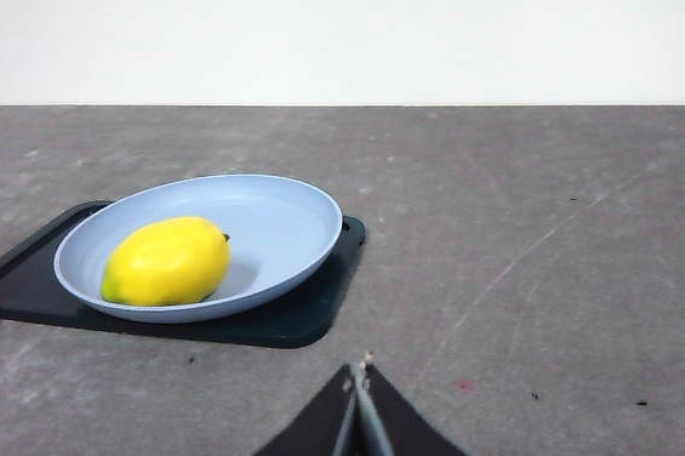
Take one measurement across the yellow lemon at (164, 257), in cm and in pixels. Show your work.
Actual size: about 5.4 cm
Edge pixels: (164, 220), (164, 305)
Apparent size = 305 - 220 = 85 px
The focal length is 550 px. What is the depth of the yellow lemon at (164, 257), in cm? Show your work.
Depth = focal length * actual size / apparent size = 550 * 5.4 / 85 = 34.9 cm
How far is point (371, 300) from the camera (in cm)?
37.3
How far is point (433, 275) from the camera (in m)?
0.393
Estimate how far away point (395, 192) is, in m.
0.516
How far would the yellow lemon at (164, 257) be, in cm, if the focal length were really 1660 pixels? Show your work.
Depth = focal length * actual size / apparent size = 1660 * 5.4 / 85 = 105.5 cm
